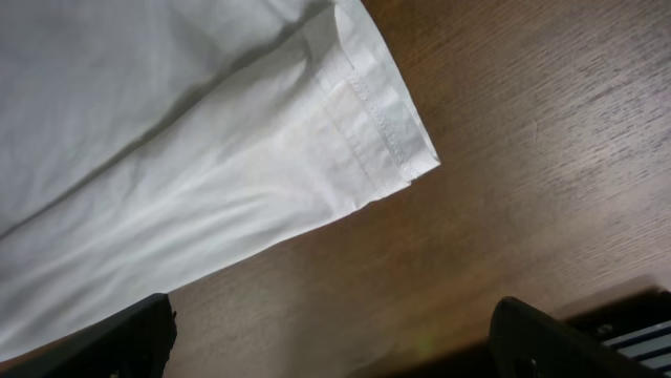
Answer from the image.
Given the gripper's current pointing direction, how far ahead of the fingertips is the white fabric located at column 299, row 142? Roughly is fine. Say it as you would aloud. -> Fifteen centimetres
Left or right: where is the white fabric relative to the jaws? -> Left
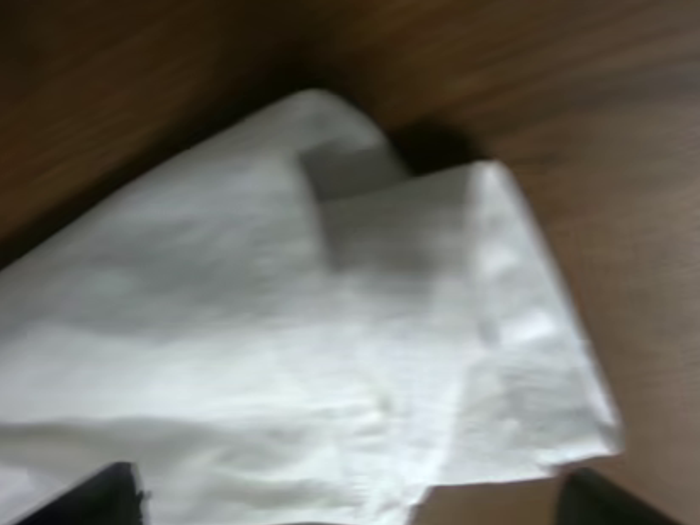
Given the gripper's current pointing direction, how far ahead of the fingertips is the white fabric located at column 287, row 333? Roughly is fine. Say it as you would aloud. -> Seven centimetres
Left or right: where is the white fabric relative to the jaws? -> Left
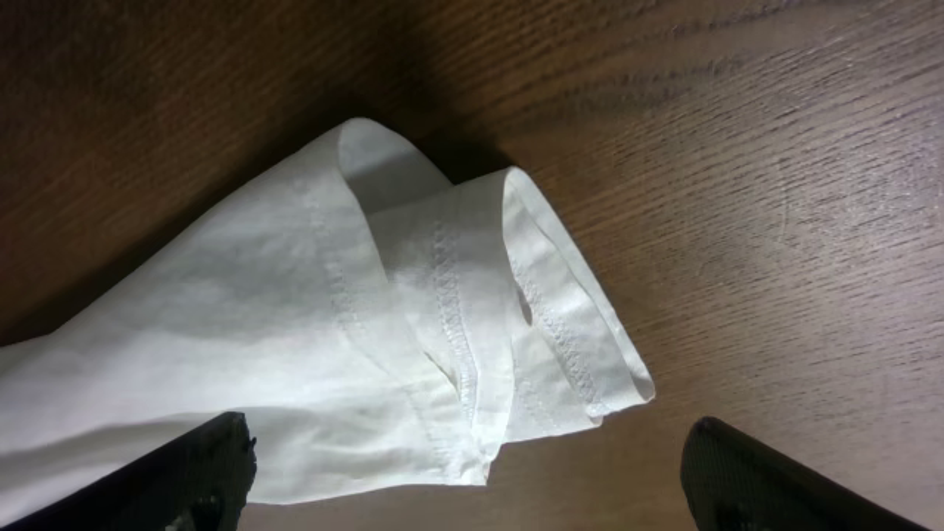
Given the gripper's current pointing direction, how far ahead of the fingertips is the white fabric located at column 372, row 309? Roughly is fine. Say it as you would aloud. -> Six centimetres
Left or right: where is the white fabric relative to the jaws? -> Left
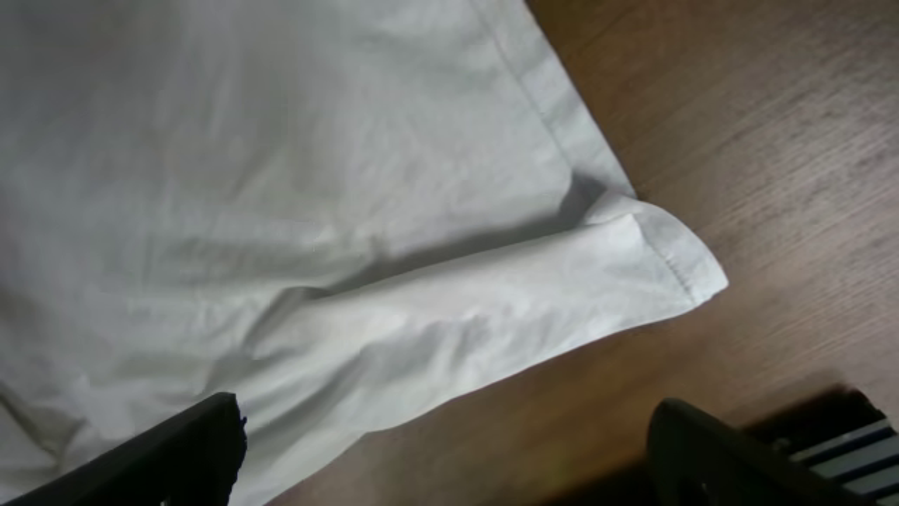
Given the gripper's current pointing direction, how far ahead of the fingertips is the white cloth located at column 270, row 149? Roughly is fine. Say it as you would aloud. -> Seventeen centimetres
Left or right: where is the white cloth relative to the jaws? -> Left
